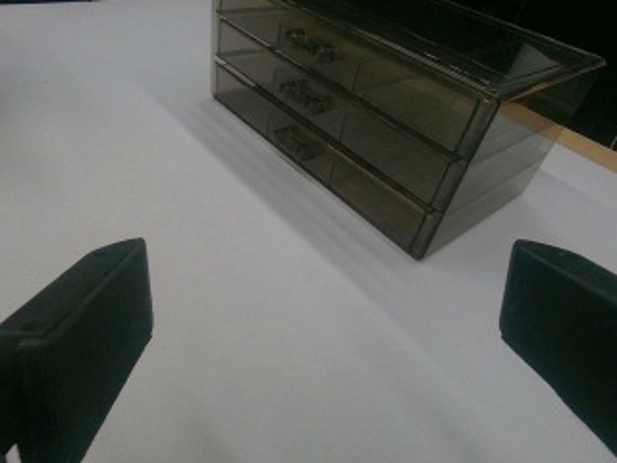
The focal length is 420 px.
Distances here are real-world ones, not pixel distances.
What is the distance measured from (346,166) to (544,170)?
0.654 ft

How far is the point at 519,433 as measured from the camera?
18.7 cm

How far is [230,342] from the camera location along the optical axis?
193 mm

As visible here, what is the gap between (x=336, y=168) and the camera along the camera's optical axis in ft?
0.909

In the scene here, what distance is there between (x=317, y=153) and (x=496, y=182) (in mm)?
113

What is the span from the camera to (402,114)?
0.226 metres

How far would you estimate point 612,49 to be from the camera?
1331 millimetres

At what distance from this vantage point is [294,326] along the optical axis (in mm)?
206

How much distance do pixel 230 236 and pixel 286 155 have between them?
0.095 meters

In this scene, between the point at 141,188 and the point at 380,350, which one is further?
the point at 141,188

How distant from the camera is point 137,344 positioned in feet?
0.273

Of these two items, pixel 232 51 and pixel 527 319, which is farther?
pixel 232 51

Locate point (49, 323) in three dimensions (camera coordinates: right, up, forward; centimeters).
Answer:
(-3.8, -1.3, 5.8)

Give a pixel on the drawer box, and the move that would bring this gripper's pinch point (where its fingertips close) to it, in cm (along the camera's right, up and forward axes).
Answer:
(392, 116), offset (4.4, 6.9, 11.8)

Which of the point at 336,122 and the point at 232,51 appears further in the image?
the point at 232,51

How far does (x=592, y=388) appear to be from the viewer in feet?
0.246

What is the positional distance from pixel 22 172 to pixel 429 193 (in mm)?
248

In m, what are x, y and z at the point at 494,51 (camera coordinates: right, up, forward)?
(0.128, 0.124, 0.297)
